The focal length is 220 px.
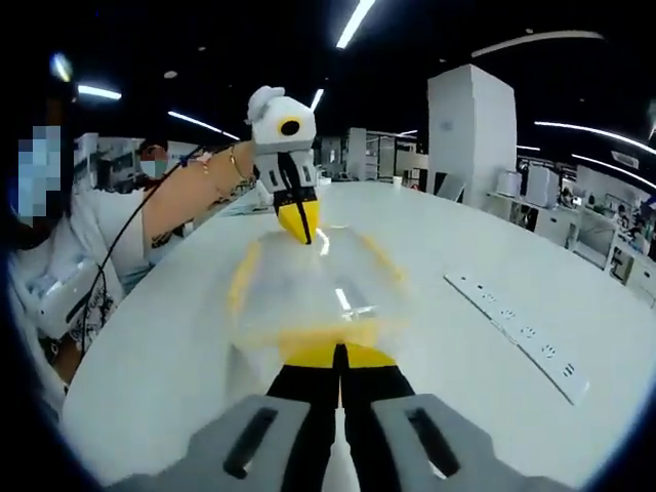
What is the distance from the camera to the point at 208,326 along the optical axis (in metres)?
0.215

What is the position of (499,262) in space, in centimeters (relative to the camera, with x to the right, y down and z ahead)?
(33.8, 2.8, 36.6)

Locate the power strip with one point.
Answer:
(518,331)

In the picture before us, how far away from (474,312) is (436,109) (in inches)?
143.87

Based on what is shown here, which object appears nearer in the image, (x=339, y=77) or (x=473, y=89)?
(x=473, y=89)

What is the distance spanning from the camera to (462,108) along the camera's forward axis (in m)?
2.129

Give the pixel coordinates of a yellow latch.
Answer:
[328,338]

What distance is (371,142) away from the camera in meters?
5.800

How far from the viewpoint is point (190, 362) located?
0.526 feet

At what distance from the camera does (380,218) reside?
2.200ft

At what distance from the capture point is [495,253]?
40.9 cm

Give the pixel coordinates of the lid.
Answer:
(308,272)

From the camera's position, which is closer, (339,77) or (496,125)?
(496,125)

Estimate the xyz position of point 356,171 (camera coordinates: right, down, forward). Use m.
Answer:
(0.486, -2.290, 6.056)

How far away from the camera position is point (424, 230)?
563 mm

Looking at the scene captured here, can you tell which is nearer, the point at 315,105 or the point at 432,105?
the point at 432,105

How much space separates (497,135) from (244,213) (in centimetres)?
325.1

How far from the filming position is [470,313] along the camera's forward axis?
0.236 m

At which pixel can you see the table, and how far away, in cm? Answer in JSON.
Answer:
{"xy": [451, 369], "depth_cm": 16.2}

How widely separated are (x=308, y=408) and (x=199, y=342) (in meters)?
0.204

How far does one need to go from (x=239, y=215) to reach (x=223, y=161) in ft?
1.662

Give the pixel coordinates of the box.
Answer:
[313,292]
